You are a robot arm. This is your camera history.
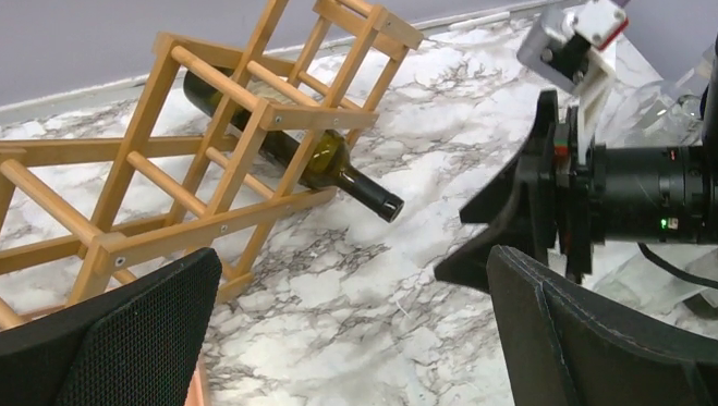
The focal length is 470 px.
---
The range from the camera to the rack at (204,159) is 52.0 cm.
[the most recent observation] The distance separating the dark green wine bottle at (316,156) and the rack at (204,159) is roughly 12.3 cm.
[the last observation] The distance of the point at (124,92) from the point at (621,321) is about 71.1 cm.
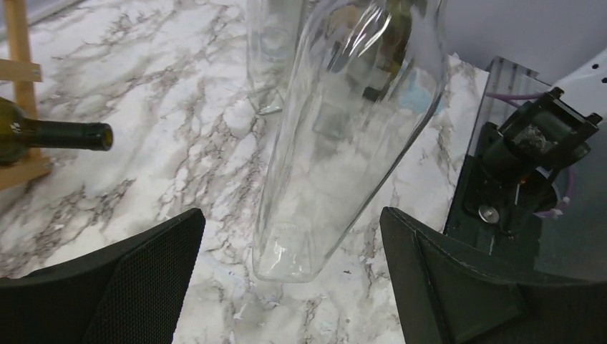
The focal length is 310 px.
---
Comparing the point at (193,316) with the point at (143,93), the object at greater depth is the point at (143,93).
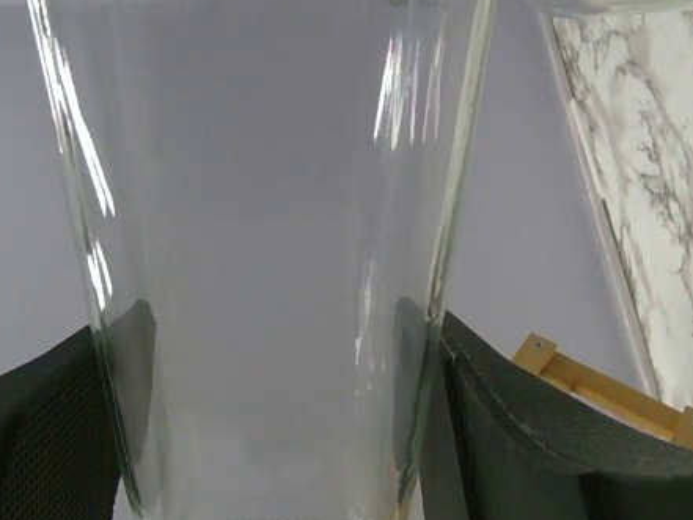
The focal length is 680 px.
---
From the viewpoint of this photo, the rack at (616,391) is 45.1 cm away.
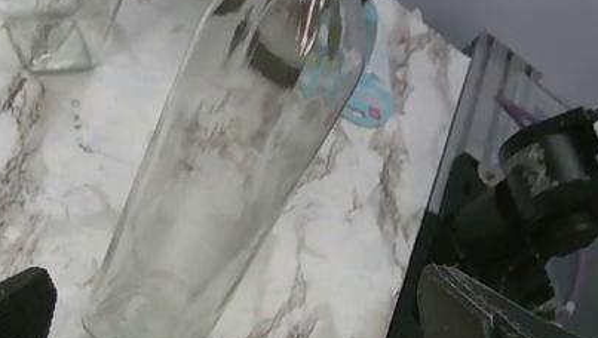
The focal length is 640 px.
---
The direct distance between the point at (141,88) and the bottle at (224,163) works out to 24.1 cm.
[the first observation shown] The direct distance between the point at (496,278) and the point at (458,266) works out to 18.0 cm.
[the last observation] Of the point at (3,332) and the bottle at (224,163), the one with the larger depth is the bottle at (224,163).
